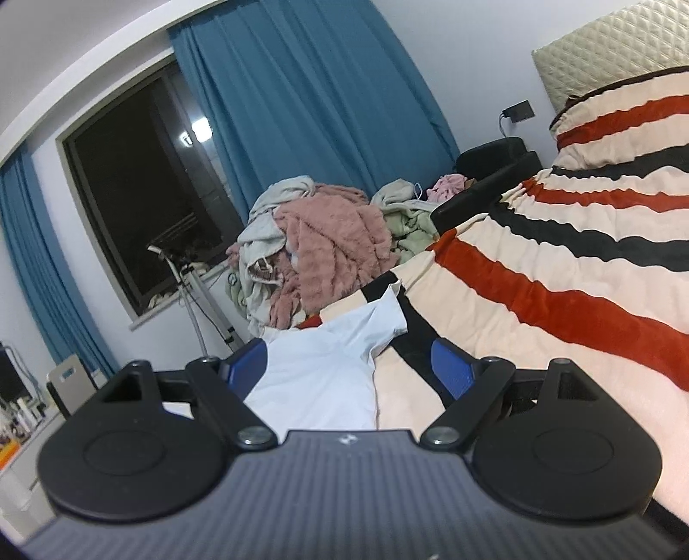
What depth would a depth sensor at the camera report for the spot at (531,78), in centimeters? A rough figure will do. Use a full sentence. Along the camera's viewing axis, the spot at (531,78) is 113 cm out.
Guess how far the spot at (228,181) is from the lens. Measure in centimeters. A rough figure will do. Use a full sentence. By my estimate, the spot at (228,181) is 167 cm from the camera.
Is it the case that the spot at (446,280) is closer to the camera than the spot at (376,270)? Yep.
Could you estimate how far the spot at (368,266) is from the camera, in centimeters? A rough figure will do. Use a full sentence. The camera sees the spot at (368,266) at a depth of 133 cm.
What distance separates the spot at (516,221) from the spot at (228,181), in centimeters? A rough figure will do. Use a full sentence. Taking depth into account, the spot at (516,221) and the spot at (228,181) are 151 cm apart.
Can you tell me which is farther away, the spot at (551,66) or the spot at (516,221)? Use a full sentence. When the spot at (551,66) and the spot at (516,221) are compared by camera distance, the farther is the spot at (551,66).
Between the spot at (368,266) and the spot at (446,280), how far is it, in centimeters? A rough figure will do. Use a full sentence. The spot at (446,280) and the spot at (368,266) are 68 cm apart.
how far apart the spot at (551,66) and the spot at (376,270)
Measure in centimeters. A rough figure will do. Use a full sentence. In the real scene, the spot at (551,66) and the spot at (376,270) are separated by 116 cm, point to point.
